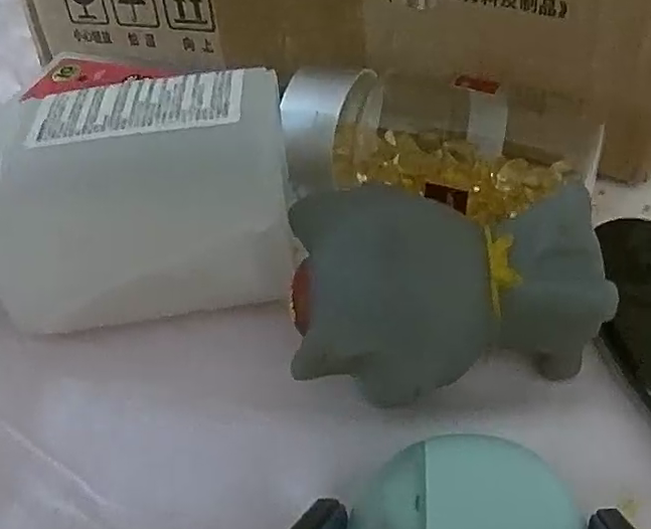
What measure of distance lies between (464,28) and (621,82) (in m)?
0.049

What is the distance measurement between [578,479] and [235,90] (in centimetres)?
12.6

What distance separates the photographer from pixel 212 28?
0.828ft

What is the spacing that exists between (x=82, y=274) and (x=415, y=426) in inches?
3.71

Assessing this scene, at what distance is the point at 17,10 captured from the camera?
35.7 cm

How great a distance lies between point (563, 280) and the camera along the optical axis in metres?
0.161

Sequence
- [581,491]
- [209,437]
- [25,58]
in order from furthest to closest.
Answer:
[25,58]
[209,437]
[581,491]

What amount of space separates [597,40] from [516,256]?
7.7cm

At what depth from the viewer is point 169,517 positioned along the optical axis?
172 mm

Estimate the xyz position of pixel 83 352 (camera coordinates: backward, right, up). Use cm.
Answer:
(-20.7, -7.0, -2.3)

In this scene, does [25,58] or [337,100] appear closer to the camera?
[337,100]

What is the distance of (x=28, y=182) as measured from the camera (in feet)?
0.559

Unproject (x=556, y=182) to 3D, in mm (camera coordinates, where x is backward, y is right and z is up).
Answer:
(-192, 61, 23)

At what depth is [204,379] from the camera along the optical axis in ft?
0.647

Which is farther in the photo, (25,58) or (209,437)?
(25,58)

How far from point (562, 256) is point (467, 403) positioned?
0.046 meters

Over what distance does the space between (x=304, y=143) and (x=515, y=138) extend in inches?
2.37

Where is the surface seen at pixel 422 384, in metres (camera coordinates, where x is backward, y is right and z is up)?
(-0.166, 0.022, -0.027)

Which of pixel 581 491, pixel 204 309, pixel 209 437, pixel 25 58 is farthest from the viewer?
pixel 25 58

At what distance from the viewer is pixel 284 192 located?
182 millimetres

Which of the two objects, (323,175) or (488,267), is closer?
(488,267)

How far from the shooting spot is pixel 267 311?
21.0 cm

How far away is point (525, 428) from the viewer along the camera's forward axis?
0.178 metres
